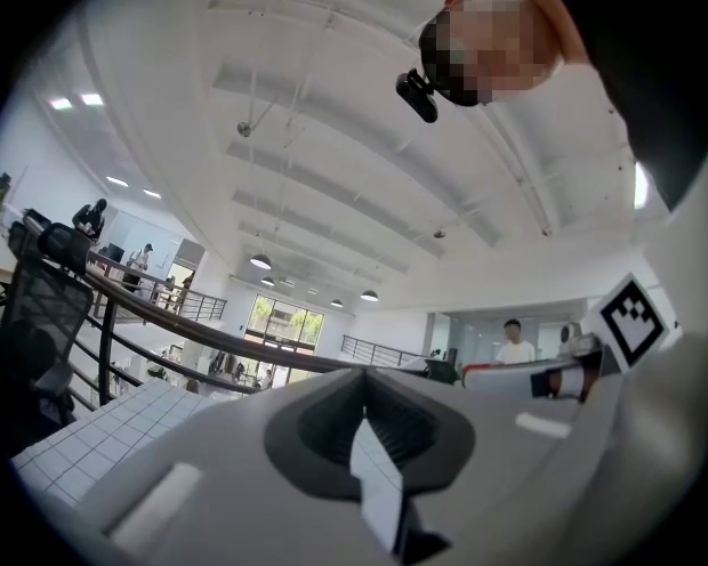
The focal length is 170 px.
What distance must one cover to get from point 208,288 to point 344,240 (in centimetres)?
459.9

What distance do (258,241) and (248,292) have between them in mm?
1974

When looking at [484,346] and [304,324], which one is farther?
[304,324]

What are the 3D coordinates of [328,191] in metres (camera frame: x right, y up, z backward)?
(-0.514, 1.823, -3.157)

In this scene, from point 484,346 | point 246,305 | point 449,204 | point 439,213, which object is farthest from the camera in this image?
point 246,305

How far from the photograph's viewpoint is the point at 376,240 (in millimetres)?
4595

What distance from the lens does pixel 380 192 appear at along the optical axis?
3034mm

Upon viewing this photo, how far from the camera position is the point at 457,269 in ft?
13.495

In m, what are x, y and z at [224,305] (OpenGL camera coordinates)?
(-4.837, -0.826, -5.553)

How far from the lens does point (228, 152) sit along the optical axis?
2.378m

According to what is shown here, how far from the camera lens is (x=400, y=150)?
200.8cm

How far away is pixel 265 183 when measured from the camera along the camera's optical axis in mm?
3281

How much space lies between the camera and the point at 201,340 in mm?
593

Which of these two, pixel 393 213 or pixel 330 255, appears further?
pixel 330 255

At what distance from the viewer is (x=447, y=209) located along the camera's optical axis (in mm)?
2891

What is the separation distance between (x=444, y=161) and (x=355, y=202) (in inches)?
73.84

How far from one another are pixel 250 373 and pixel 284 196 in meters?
6.194

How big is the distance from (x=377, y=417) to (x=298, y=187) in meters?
4.019

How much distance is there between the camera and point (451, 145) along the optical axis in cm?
171.5

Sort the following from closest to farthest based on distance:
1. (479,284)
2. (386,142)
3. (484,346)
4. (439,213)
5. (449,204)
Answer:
(386,142), (449,204), (439,213), (479,284), (484,346)

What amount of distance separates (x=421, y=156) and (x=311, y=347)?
21.520 feet

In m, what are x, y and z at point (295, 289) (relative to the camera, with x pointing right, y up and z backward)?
(-2.238, -0.239, -6.365)

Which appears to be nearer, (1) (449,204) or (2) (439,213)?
(1) (449,204)
